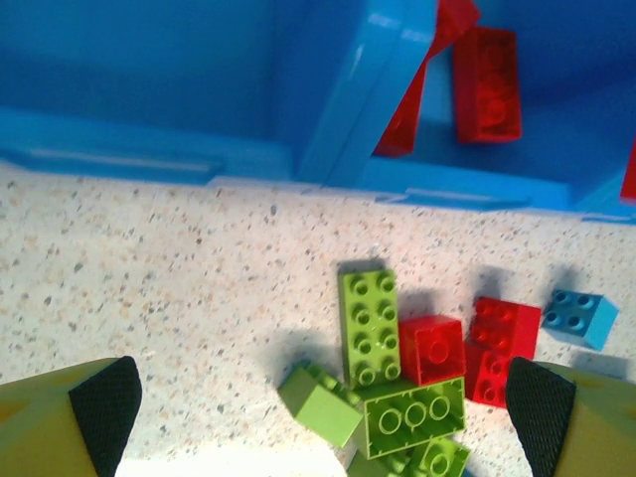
If the gripper and the small blue brick located at [581, 318] were listed in the camera's left-to-right order, would the small blue brick located at [581, 318] come first?
No

If the long green brick located at [368, 328] drifted to the left in the image and the small blue brick located at [581, 318] didn't move, would the two get closer horizontally?
No

Splitting the photo down the middle, which half would be safe to throw away if the small square red brick located at [432, 348] is needed, right or left?
Left

Would moving the gripper left in the camera's view bring it closer to the small square red brick located at [432, 348]?
No

